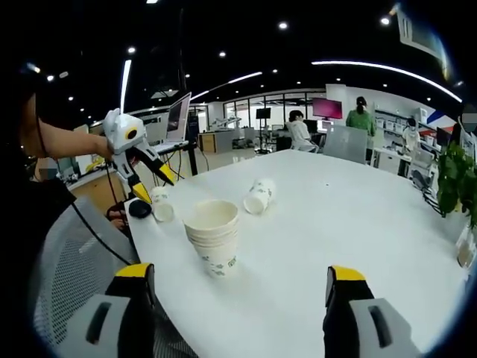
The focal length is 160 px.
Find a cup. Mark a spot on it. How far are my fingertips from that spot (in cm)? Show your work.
Where the fingertips would meet: pixel (252, 255), depth ≈ 12.8 cm
Cup: pixel (262, 193), depth ≈ 37.2 cm
Ahead = object depth − fingertip depth = 37.2 − 12.8 = 24.4 cm
Right of the fingertips ≈ 4.4 cm
Down from the fingertips ≈ -5.0 cm
Straight-line distance = √(ahead² + right² + down²) = √(24.4² + 4.4² + (-5.0)²) = 25.3 cm
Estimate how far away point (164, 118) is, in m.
4.742
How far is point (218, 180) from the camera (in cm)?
61.8
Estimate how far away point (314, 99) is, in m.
2.283
